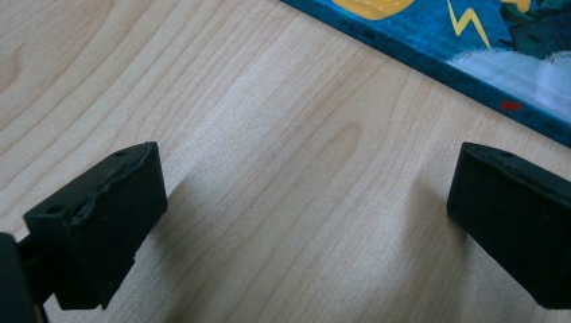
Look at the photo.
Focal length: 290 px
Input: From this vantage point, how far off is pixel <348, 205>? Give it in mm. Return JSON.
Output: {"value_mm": 95}
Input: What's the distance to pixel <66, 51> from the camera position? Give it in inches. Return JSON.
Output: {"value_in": 4.7}
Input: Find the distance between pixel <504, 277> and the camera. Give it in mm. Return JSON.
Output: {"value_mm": 87}
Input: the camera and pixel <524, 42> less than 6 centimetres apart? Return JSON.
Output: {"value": false}
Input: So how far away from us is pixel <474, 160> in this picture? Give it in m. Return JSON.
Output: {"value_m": 0.075}
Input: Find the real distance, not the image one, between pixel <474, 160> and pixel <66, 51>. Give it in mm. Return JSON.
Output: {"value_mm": 152}
